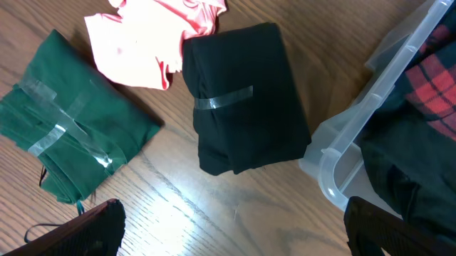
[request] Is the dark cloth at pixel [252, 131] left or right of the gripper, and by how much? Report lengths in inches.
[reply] 1.1 inches right, roughly.
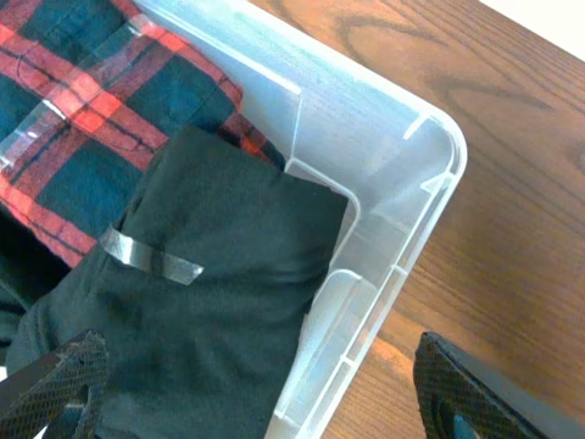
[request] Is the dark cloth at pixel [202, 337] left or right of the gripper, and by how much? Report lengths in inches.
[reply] 1.2 inches left, roughly.
